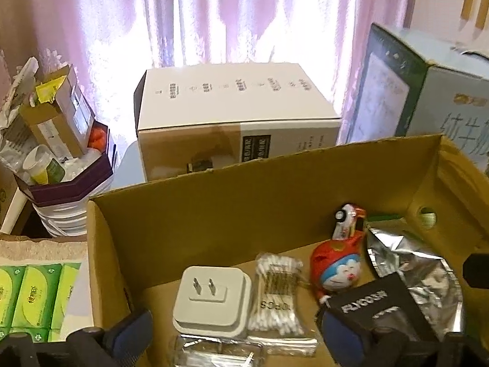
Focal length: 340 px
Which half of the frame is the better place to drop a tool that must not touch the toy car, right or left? Left
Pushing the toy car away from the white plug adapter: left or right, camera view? Right
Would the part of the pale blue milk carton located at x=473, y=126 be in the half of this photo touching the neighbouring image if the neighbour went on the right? Yes
